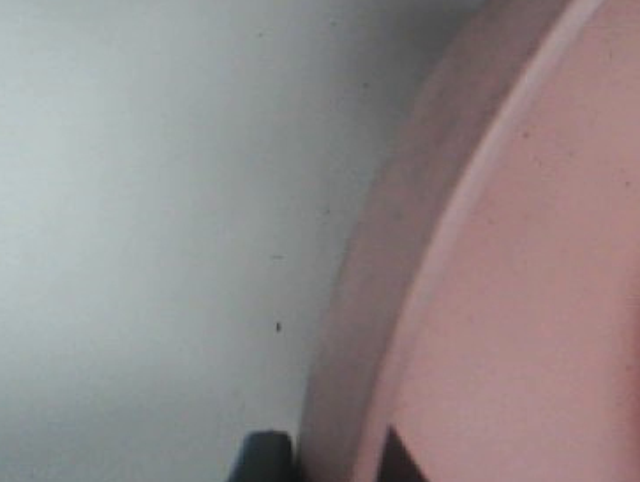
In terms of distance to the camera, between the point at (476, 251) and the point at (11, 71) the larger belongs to the point at (11, 71).
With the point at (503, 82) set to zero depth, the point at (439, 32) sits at 14.8 cm.
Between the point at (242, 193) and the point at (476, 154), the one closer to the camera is the point at (476, 154).
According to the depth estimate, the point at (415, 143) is 9.8 cm from the camera.
